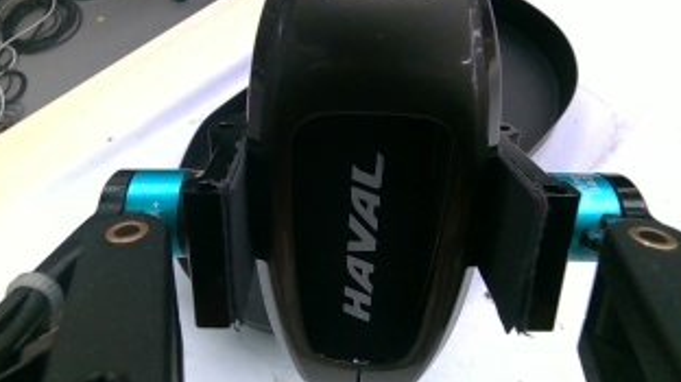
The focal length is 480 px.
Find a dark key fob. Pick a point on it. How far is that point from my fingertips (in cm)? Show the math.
Where the fingertips would meet: at (352, 157), depth ≈ 11.4 cm
Dark key fob: at (374, 88), depth ≈ 7.7 cm
Forward = object depth − fingertip depth = 7.7 − 11.4 = -3.7 cm
Right of the fingertips ≈ 0.1 cm
Down from the fingertips ≈ -1.4 cm
Distance = √(forward² + right² + down²) = √((-3.7)² + 0.1² + (-1.4)²) = 4.0 cm
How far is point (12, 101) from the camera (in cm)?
120.0
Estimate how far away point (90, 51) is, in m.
1.28
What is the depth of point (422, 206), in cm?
8.5
